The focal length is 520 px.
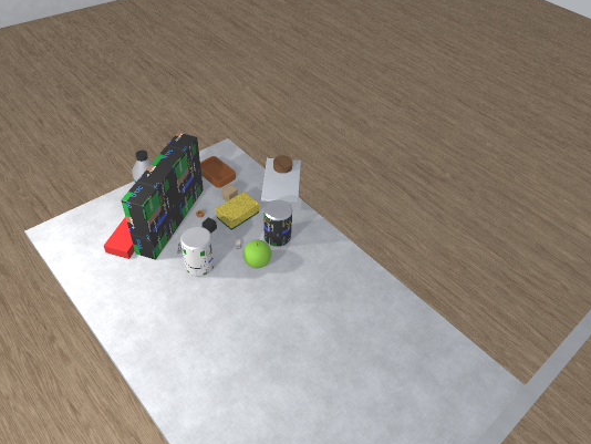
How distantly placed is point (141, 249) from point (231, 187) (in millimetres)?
313

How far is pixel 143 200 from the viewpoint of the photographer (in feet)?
3.994

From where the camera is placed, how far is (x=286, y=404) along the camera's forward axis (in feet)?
3.615

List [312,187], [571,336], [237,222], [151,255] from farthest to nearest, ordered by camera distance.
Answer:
[312,187] → [237,222] → [151,255] → [571,336]

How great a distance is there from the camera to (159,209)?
129.3 centimetres

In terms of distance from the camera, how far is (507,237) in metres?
2.695

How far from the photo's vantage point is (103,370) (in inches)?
83.09

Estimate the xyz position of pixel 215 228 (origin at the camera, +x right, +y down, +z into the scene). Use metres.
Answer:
(-0.219, 0.018, 1.426)

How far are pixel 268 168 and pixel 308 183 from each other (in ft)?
4.702

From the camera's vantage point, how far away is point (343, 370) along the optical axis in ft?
3.805

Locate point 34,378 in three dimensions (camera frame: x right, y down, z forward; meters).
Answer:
(-1.017, 0.608, 2.078)

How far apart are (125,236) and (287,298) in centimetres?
45.1

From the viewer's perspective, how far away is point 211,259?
1.306 metres

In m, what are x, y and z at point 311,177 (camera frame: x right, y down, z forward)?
(0.091, -0.252, 2.948)

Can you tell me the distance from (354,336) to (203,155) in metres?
0.766

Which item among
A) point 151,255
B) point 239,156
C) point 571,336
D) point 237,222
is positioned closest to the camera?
point 571,336

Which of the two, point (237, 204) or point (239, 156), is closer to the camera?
point (237, 204)

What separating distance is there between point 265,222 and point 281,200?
70 millimetres

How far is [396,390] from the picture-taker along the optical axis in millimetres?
1132

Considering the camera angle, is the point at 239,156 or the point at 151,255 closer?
the point at 151,255

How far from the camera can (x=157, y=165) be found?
1.304 meters

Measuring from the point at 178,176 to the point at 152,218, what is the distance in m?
0.142
